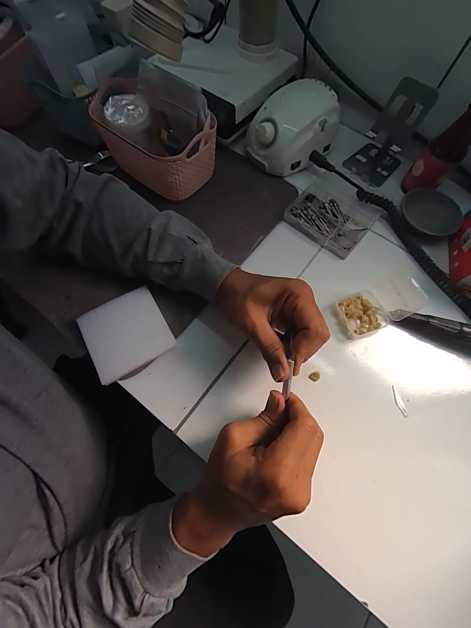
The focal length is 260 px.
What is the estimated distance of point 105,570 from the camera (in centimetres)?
24.8

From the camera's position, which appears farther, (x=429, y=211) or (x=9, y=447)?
(x=429, y=211)

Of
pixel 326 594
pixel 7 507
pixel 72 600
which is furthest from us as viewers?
pixel 326 594

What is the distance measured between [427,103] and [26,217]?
1.801 feet

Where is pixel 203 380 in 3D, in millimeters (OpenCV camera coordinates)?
(-40, 82, 317)

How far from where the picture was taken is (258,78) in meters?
0.44

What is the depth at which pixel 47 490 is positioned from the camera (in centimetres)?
27.0

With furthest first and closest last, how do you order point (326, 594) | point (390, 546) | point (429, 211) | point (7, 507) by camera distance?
point (326, 594)
point (429, 211)
point (390, 546)
point (7, 507)

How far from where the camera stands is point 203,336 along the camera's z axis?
13.24 inches

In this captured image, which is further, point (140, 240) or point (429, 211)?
point (429, 211)

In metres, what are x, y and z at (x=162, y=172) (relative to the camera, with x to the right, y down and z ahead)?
(-0.101, -0.194, 0.354)

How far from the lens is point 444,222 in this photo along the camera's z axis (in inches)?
16.70

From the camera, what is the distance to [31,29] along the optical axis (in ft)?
1.17

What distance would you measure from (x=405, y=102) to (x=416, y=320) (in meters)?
0.32

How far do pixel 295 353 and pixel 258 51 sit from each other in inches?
19.64

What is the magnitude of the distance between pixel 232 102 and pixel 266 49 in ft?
0.39

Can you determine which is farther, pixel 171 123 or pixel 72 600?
pixel 171 123

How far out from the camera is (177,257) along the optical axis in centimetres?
30.2

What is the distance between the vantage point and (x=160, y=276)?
318 mm

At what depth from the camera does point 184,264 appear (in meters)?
0.30

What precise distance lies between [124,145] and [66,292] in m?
0.21

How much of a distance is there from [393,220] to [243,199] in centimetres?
23.9

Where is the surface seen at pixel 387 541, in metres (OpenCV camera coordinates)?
(0.216, 0.324, 0.368)
